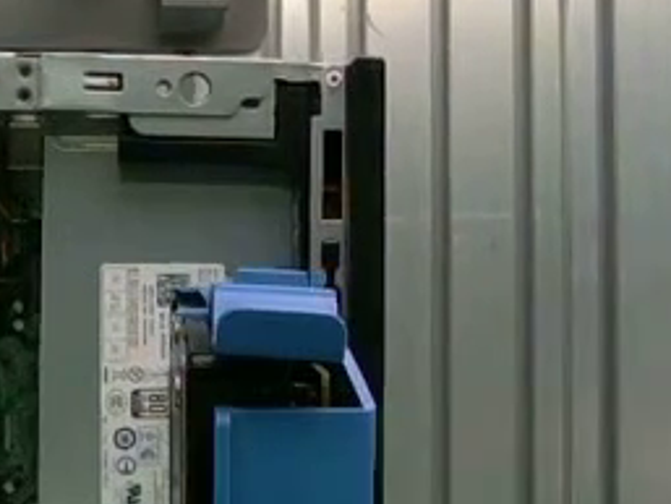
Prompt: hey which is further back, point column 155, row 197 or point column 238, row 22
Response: The more distant is point column 238, row 22.

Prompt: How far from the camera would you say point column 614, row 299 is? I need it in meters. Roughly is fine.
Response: 0.51 m.

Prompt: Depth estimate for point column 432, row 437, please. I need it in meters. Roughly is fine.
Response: Point column 432, row 437 sits about 0.49 m away.

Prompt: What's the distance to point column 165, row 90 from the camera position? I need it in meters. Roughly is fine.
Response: 0.30 m from the camera.

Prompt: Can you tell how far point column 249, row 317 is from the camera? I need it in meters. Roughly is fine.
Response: Around 0.12 m.

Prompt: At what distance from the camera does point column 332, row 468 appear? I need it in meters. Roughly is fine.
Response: Approximately 0.12 m.

